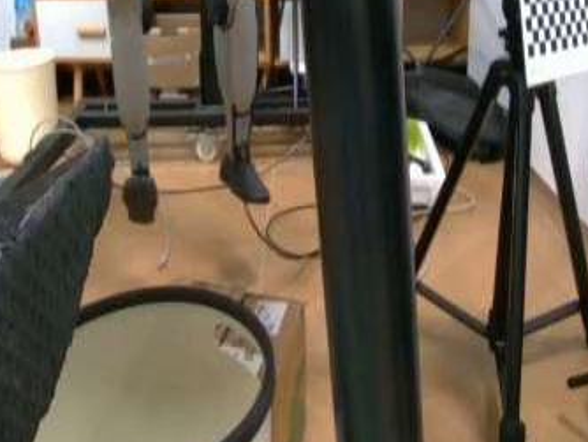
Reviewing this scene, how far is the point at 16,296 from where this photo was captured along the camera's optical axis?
0.09 meters

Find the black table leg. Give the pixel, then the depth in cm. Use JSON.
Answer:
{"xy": [351, 168], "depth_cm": 27.0}

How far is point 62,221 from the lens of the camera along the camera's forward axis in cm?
10.0

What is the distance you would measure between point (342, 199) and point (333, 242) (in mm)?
19

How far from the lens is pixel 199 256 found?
1518 millimetres

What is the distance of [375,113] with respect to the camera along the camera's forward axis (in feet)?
0.86

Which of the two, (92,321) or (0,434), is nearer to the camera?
(0,434)

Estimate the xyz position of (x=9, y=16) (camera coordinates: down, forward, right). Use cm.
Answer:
(-72.5, 262.1, -134.4)

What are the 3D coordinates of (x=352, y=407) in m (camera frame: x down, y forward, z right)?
(0.071, 0.303, 0.031)

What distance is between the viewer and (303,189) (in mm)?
1789

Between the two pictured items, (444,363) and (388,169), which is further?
(444,363)

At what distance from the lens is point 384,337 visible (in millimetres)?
289

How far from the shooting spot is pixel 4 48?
2664mm

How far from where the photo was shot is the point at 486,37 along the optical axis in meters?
1.99

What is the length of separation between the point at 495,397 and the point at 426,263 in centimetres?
39.8

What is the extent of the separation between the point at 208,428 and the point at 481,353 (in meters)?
0.80

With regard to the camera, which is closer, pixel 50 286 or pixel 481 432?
pixel 50 286

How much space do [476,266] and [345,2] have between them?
4.246 ft
